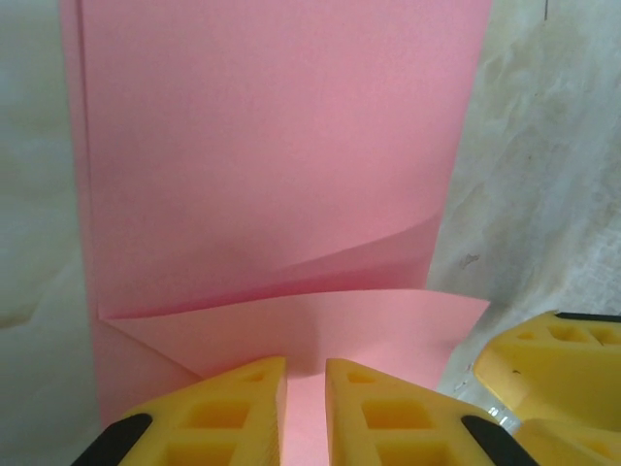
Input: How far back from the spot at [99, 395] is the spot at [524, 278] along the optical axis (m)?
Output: 0.117 meters
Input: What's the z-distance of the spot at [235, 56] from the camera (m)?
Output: 0.066 meters
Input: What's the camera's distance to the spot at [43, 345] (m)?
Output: 0.063 meters
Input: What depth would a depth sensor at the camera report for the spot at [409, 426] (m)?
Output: 0.071 meters
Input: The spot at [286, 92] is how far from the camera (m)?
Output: 0.075 meters
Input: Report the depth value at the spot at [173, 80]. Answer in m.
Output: 0.061 meters
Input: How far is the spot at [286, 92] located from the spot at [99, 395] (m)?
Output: 0.069 meters
